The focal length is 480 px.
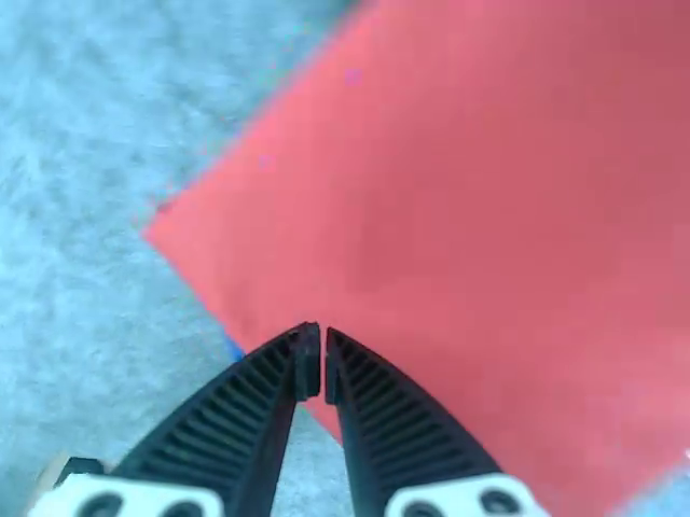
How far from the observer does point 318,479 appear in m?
0.265

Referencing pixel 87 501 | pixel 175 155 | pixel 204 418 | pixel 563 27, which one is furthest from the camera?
pixel 175 155

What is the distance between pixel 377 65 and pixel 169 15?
0.078 meters

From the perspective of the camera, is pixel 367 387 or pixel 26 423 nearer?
pixel 367 387

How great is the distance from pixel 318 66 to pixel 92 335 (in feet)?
0.523

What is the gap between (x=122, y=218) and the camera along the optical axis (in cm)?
20.8

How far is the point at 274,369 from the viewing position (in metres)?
0.112

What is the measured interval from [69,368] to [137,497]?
0.194 metres

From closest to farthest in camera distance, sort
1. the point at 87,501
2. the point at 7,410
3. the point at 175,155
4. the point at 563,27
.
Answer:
the point at 87,501 < the point at 563,27 < the point at 175,155 < the point at 7,410

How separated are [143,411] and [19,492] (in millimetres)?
96

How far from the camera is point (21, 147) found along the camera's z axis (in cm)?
19.6

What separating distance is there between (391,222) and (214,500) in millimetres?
143

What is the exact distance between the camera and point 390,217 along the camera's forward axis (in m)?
0.199

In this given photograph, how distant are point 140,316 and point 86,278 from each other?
0.028 metres

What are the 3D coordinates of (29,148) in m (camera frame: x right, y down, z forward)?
(-0.131, -0.045, 0.196)

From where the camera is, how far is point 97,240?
211 millimetres

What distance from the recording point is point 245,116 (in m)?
0.193

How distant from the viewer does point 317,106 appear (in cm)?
19.0

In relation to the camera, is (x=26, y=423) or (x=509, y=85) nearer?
(x=509, y=85)

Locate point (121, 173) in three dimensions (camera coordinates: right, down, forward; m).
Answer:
(-0.096, -0.035, 0.201)

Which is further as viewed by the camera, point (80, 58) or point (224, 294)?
point (224, 294)

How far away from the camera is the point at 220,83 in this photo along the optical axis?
0.617ft

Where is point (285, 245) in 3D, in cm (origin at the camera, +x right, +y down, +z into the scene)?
(-3.0, -0.6, 20.9)
